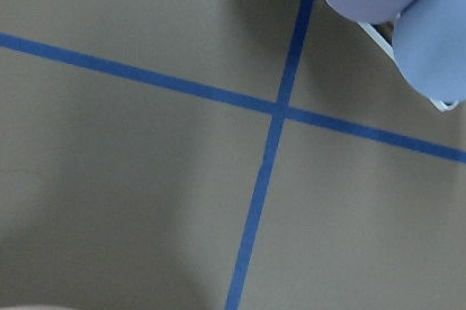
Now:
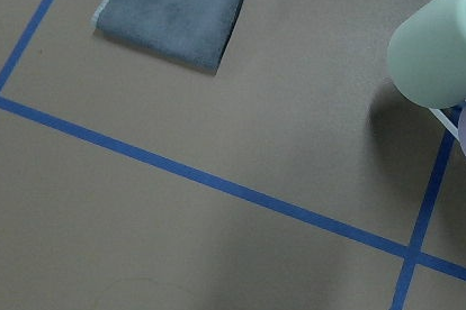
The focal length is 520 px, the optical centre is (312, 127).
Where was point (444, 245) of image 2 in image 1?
[312, 97]
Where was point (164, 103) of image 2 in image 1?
out of view
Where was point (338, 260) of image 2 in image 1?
[201, 123]
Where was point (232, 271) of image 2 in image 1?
[84, 147]
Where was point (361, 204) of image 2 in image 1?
[222, 63]
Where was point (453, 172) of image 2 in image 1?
[317, 21]
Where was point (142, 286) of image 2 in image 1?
out of view
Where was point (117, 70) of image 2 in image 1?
out of view
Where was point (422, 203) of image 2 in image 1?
[287, 56]
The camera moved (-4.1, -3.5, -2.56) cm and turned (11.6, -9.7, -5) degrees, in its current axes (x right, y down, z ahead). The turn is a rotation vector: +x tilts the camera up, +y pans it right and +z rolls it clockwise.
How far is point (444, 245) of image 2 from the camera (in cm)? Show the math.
Match in image 1: (312, 97)
Lens distortion: small
Corrected for the turn = (312, 97) rotated by (-11.6, 9.7, 5) degrees = (399, 207)
Disparity in x = 399 − 444 = -45 px
Pixels from centre = 399 − 312 = 87 px
Depth = (focal length × move right − pixels from centre × move ahead) ÷ disparity = (520 × (-4.1) − 87 × (-2.56)) ÷ (-45) = (-2132 − (-222.72)) ÷ (-45) = -1909.28 ÷ (-45) = 42.4 cm
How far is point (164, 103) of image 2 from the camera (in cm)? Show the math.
Match in image 1: out of view, so can't triangulate
Depth by eye ≈ 47.0 cm
